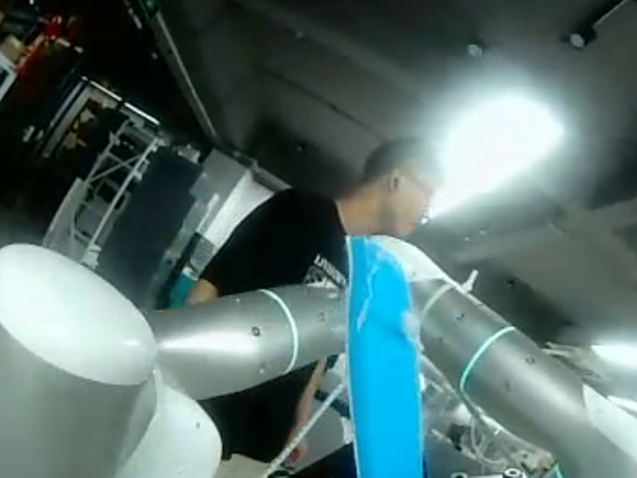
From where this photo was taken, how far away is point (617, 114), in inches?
64.6 in or so.
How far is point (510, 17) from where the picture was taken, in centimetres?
Around 171.3 cm.
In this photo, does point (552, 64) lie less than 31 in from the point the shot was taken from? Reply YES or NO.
NO.
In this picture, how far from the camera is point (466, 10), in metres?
Its depth is about 1.881 m.
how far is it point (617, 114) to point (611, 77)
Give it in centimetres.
About 24.3 cm, straight-line.
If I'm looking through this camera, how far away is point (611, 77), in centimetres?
Depth: 151.0 cm.
